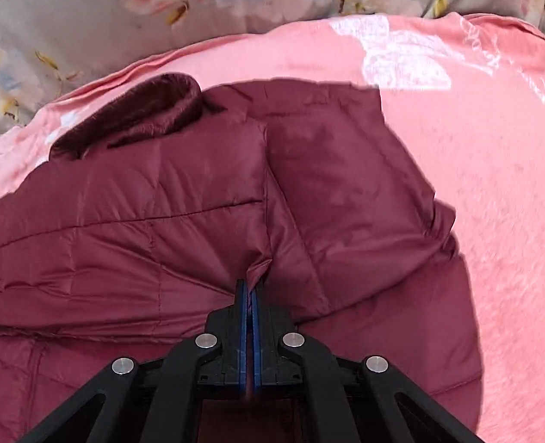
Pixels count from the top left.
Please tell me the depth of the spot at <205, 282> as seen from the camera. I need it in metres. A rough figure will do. I'd say 0.13 metres.
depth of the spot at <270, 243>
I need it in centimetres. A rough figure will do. The spot at <270, 243> sits about 12 centimetres away.
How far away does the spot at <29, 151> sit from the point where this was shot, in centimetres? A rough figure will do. About 36 centimetres from the camera.
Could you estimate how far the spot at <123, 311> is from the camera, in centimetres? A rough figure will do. Maybe 12 centimetres.
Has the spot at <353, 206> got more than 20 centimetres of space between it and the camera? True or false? False
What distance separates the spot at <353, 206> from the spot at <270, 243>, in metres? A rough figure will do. Looks like 0.04 metres.
